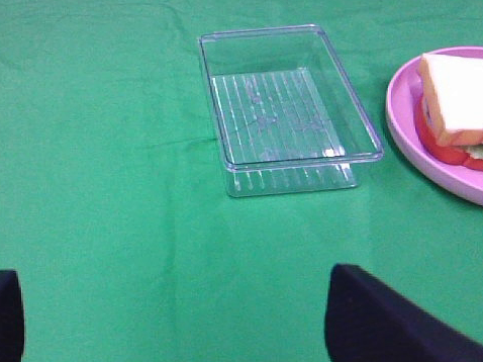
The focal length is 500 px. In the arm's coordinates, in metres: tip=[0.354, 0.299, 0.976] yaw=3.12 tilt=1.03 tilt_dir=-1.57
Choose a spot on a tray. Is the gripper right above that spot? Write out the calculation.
Tray: pixel (287, 108)
Where the gripper would land: below the image
Gap right in the image ≈ 0.118 m
Gap up in the image ≈ 0.326 m
Image right, in the arm's axes = (cos(yaw), sin(yaw)) = (cos(3.12), sin(3.12)) = (-1.000, 0.022)
Image up, in the arm's axes = (-sin(yaw), cos(yaw)) = (-0.022, -1.000)
Move = gap right × image right + gap up × image up = 0.118 × (-1.000, 0.022) + 0.326 × (-0.022, -1.000) = (-0.125, -0.323) m
New position = tip + move = (0.354, 0.299) + (-0.125, -0.323) = (0.229, -0.024) m
Length of the move = √((-0.125)² + (-0.323)²) = 0.346 m
Lined up (within 0.02 m)? 0.346 ≥ 0.02, so no
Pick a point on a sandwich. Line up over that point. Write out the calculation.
Sandwich: pixel (462, 102)
Where the gripper would land: below the image
Gap right in the image ≈ 0.255 m
Gap up in the image ≈ 0.276 m
Image right, in the arm's axes = (cos(yaw), sin(yaw)) = (cos(3.12), sin(3.12)) = (-1.000, 0.022)
Image up, in the arm's axes = (-sin(yaw), cos(yaw)) = (-0.022, -1.000)
Move = gap right × image right + gap up × image up = 0.255 × (-1.000, 0.022) + 0.276 × (-0.022, -1.000) = (-0.261, -0.270) m
New position = tip + move = (0.354, 0.299) + (-0.261, -0.270) = (0.093, 0.029) m
Length of the move = √((-0.261)² + (-0.270)²) = 0.376 m
Lined up before the move (within 0.02 m)? 0.376 ≥ 0.02, so no
